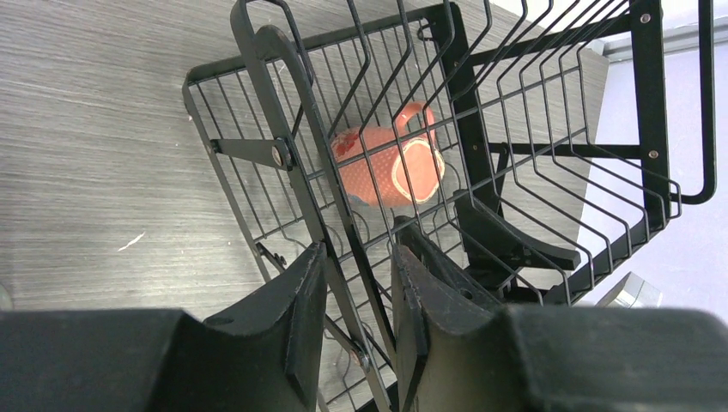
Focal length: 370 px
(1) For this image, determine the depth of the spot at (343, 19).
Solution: 388 millimeters
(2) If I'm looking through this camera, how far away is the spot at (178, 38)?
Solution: 321 millimeters
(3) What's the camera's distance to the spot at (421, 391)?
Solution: 69 millimeters
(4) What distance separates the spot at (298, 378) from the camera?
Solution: 82 millimeters
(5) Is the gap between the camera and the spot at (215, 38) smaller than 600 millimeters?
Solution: yep
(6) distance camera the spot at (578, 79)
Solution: 592 millimeters
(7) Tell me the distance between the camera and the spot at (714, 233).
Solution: 518 millimeters
